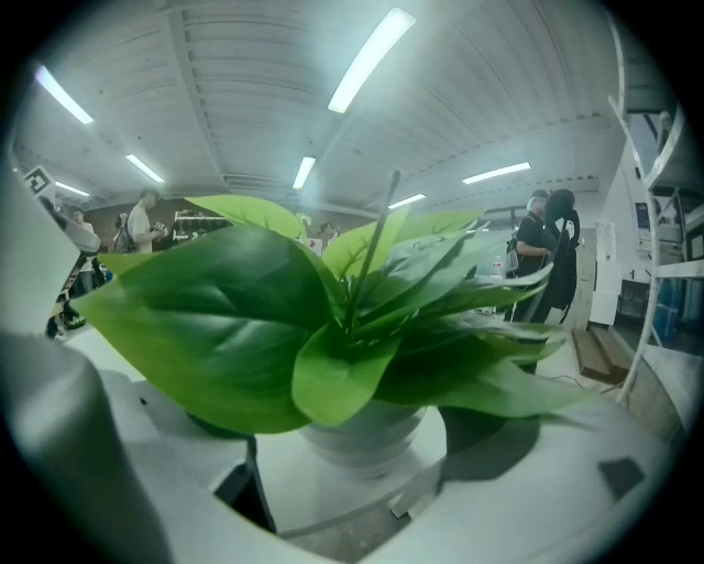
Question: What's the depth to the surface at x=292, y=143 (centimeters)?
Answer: 216.1 centimeters or so.

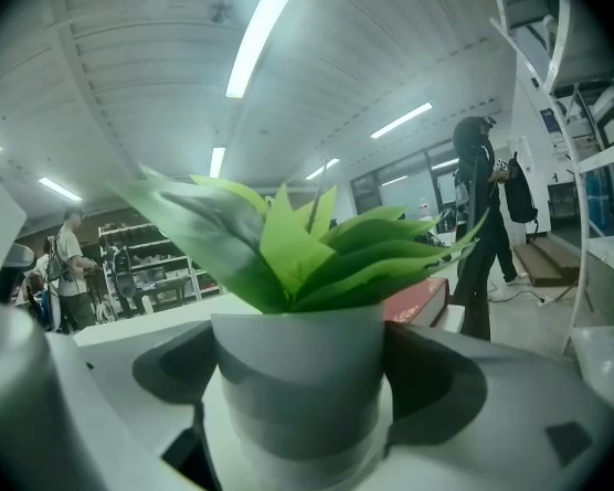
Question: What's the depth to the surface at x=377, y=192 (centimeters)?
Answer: 446.4 centimeters or so.

